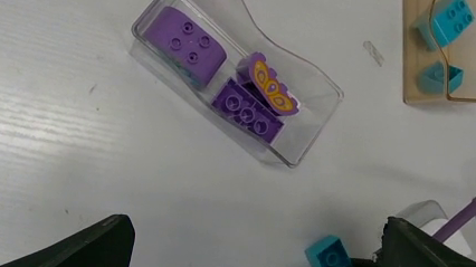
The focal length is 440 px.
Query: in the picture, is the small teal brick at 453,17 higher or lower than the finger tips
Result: higher
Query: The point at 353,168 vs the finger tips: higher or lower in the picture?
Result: higher
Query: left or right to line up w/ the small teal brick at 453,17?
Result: right
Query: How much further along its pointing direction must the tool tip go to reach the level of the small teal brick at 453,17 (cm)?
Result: around 32.5 cm
